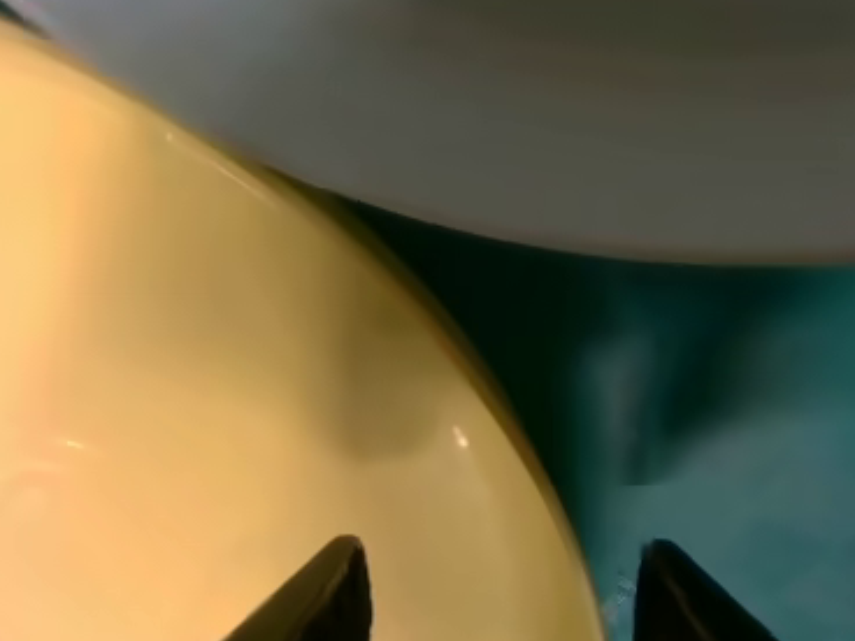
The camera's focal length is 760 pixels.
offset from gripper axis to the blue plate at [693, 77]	right by 21 millimetres, up by 60 millimetres
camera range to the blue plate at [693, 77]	82 millimetres
